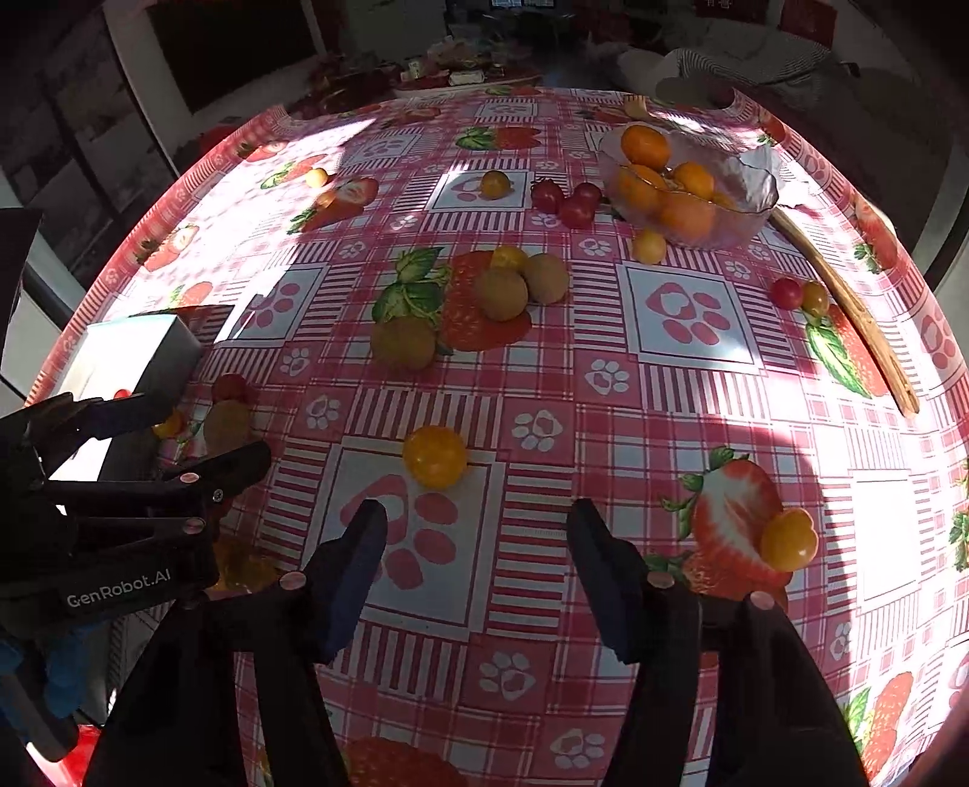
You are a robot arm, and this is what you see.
The yellow tomato is approximately 0.9 inches in width.
In camera coordinates, the yellow tomato has a depth of 5.0 inches.
